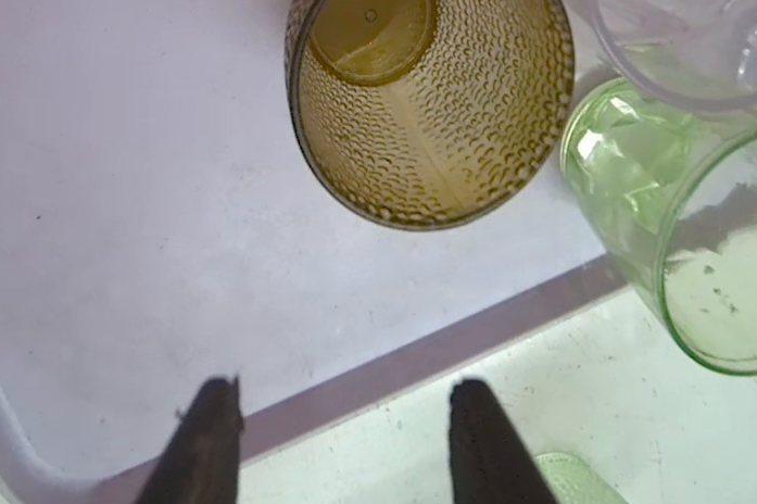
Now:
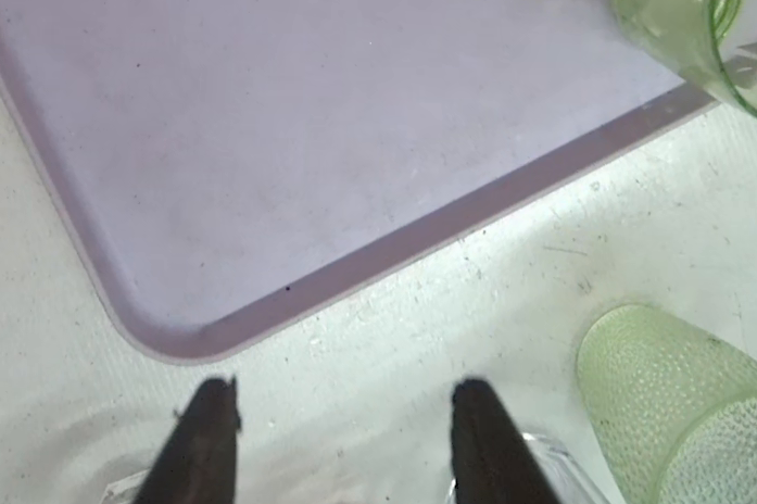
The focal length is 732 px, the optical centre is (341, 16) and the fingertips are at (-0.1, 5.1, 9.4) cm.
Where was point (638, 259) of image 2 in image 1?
[562, 409]
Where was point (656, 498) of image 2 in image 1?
out of view
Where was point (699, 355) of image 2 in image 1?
out of view
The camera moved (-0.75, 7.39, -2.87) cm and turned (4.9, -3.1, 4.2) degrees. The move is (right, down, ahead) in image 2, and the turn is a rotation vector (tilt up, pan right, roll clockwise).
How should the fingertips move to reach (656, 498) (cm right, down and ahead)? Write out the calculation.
Match in image 1: out of view, so can't triangulate
Estimated depth ≈ 24.0 cm
Right of the camera ≈ 10.3 cm
Down from the camera ≈ 14.8 cm
From the fingertips = (right, down, depth) - fingertips = (10.3, 14.8, 24.0) - (-0.1, 5.1, 9.4) = (10.4, 9.7, 14.6) cm
Between the fingers? no
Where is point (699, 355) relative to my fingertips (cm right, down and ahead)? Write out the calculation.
Match in image 1: out of view, so can't triangulate
Estimated depth ≈ 26.3 cm
Right of the camera ≈ 12.9 cm
Down from the camera ≈ 11.4 cm
From the fingertips = (right, down, depth) - fingertips = (12.9, 11.4, 26.3) - (-0.1, 5.1, 9.4) = (13.0, 6.3, 16.9) cm
Between the fingers? no
